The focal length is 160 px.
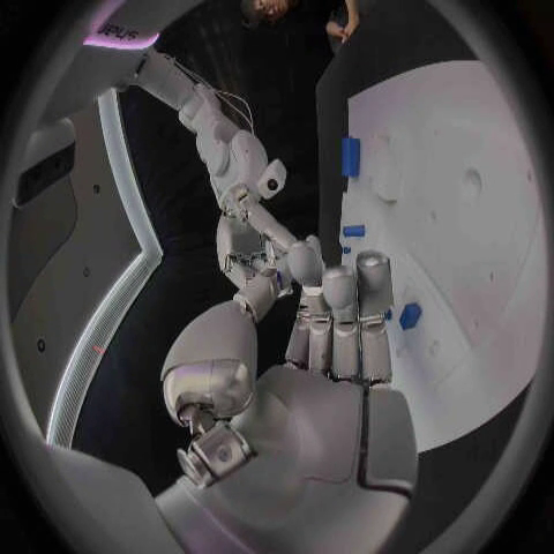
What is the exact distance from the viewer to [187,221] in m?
1.392

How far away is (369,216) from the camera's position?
0.225 meters

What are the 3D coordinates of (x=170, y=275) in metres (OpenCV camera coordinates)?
(-1.159, -0.012, 1.400)

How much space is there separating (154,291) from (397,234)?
1.830 m

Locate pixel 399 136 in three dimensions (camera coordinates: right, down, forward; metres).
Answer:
(0.135, -0.126, 0.116)

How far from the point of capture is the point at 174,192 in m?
1.192

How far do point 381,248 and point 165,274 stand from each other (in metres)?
1.864

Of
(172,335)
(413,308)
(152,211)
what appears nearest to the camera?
(413,308)

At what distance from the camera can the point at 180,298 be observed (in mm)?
1182

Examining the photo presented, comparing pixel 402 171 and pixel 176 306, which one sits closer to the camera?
pixel 402 171

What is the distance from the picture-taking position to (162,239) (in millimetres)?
1639

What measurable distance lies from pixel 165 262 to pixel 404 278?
209.5 cm

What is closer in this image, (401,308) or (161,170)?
(401,308)

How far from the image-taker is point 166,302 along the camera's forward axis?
3.809 ft

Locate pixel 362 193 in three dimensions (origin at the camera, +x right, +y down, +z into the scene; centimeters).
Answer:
(14.7, -11.9, 23.8)

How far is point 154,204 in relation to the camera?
132.3 cm

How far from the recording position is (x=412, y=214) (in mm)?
126

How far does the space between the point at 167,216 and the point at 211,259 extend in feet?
2.244

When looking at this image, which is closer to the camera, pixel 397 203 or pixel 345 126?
pixel 397 203

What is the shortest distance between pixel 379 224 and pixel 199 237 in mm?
1678

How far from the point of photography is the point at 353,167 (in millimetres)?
232

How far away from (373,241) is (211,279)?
127.0cm

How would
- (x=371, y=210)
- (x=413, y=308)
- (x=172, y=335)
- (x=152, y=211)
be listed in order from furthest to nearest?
(x=152, y=211) → (x=172, y=335) → (x=371, y=210) → (x=413, y=308)
